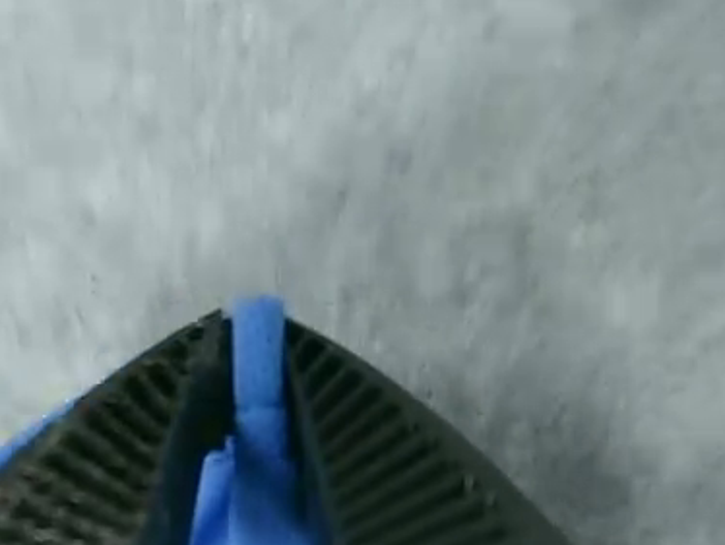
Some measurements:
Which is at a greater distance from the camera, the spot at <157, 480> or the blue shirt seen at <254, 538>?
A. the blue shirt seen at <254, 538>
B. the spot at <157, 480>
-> A.
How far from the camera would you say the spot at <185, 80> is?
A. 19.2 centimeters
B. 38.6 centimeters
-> A.
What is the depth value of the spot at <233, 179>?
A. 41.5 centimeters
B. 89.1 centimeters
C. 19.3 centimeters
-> C.
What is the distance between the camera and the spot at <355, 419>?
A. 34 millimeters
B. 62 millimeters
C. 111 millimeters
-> C.
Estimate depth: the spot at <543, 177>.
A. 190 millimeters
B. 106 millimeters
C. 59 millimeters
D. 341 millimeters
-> A.
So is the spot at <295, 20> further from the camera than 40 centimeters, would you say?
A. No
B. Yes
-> A.
